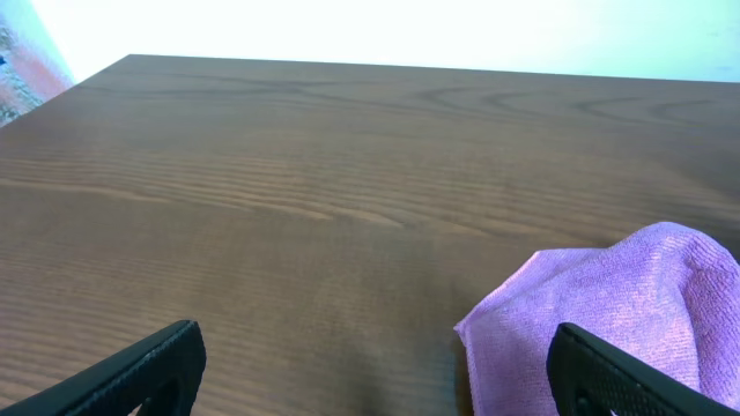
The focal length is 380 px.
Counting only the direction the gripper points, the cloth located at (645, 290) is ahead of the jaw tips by 82mm.
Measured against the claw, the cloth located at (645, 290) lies right.
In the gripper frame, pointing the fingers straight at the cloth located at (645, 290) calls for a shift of 140mm right and 49mm down.
